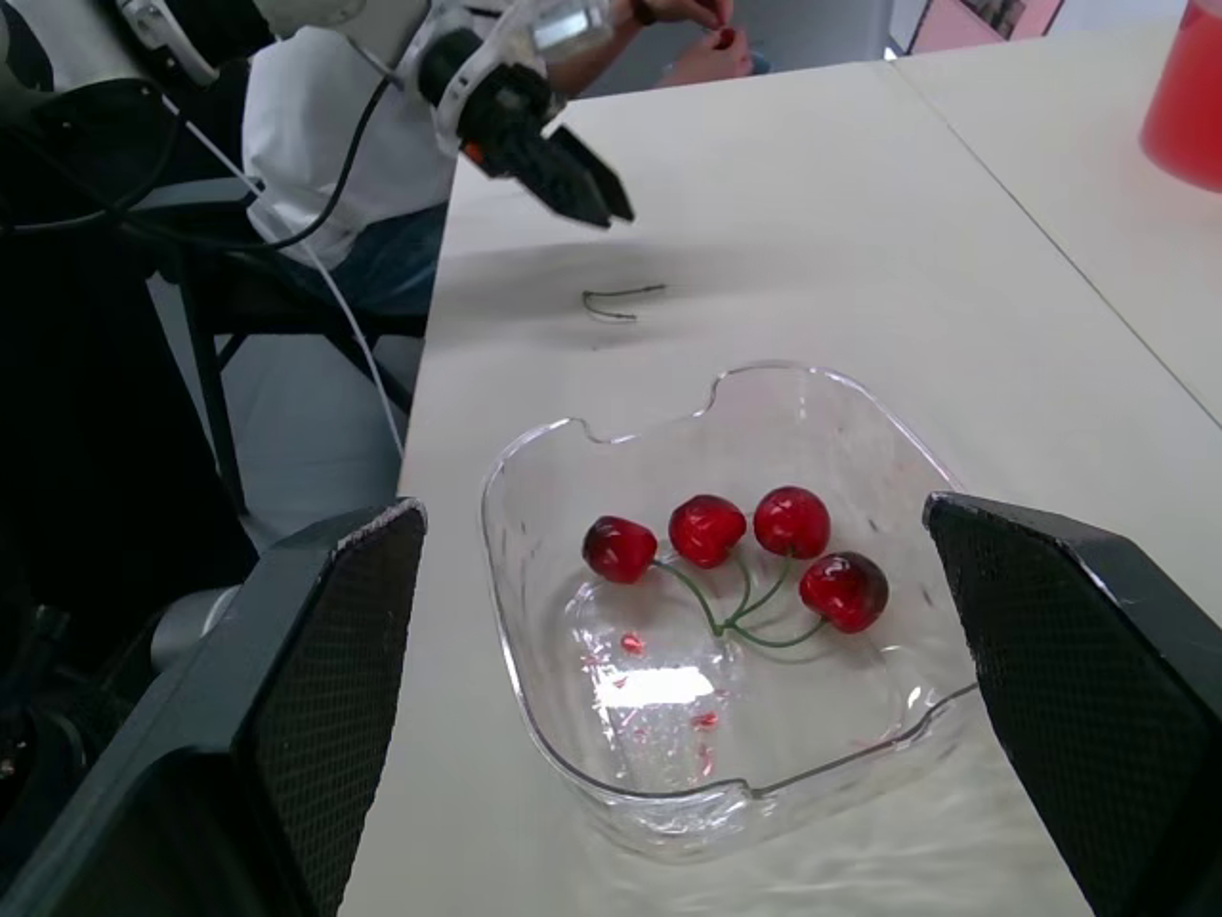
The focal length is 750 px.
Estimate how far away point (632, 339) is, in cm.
43.9
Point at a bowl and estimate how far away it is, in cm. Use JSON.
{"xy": [701, 744], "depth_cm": 27.3}
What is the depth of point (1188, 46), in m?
0.464
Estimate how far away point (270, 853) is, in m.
0.060
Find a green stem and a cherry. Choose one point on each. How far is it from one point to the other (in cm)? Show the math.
Green stem: pixel (659, 564), depth ~ 31.6 cm
Cherry: pixel (707, 526), depth ~ 31.1 cm
Difference across the image ~ 2.6 cm
Depth difference = 31.6 - 31.1 = 0.5 cm
Total distance = sqrt(difference across the image**2 + depth difference**2) = sqrt(2.6**2 + 0.5**2) = 2.6 cm
